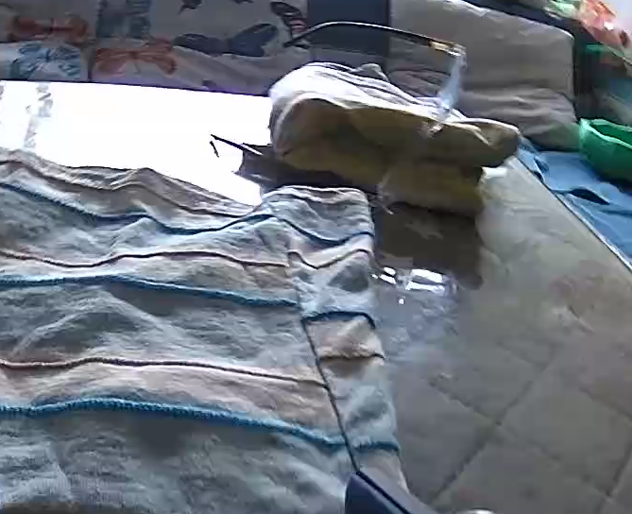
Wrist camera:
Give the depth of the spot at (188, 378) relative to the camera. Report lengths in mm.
192 mm
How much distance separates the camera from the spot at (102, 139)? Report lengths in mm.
452 mm
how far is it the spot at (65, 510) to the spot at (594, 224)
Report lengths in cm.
141.7 cm
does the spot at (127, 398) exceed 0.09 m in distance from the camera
Yes
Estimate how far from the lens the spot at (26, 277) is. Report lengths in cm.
23.8 cm
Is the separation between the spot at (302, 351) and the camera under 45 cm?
Yes
